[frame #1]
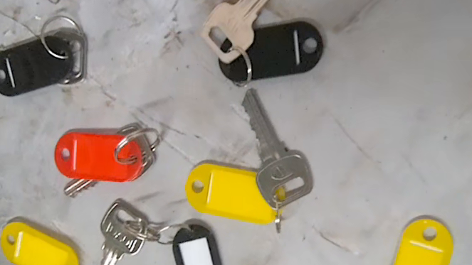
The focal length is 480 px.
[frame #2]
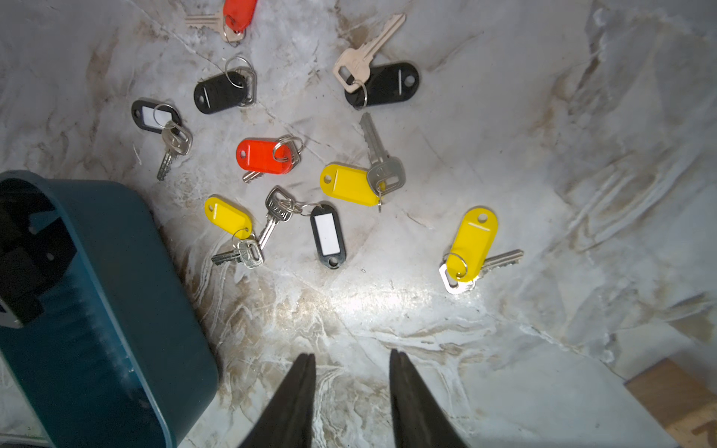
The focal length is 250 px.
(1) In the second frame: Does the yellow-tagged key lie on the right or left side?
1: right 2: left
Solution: 2
